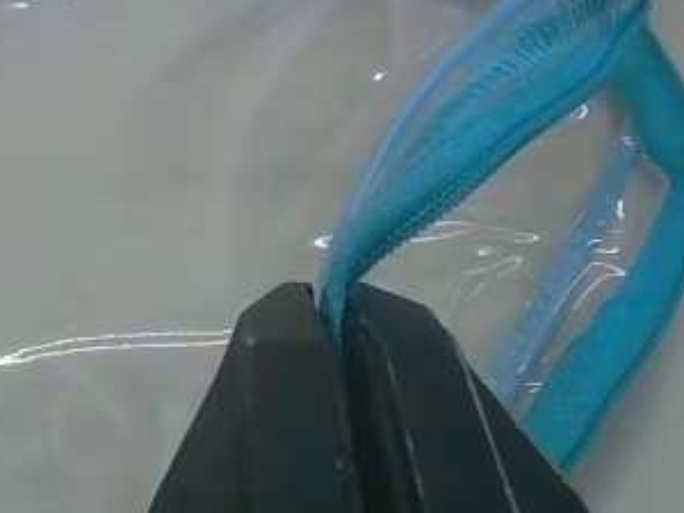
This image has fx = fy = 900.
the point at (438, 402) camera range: 3 inches
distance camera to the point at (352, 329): 3 inches
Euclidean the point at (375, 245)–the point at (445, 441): 1 inch
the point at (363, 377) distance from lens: 3 inches
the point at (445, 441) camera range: 3 inches
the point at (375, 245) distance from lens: 4 inches
